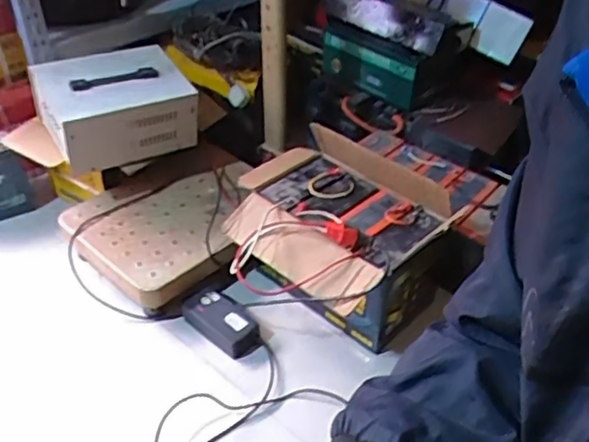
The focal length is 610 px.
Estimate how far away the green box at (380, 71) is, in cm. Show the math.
Edges: (323, 36), (436, 78)
True span ≈ 27.6 cm
Span in the image = √((436 − 323)² + (78 − 36)²) = 121 px
Depth = focal length × true span / span in the image = 610 × 27.6 / 121 = 139.1 cm
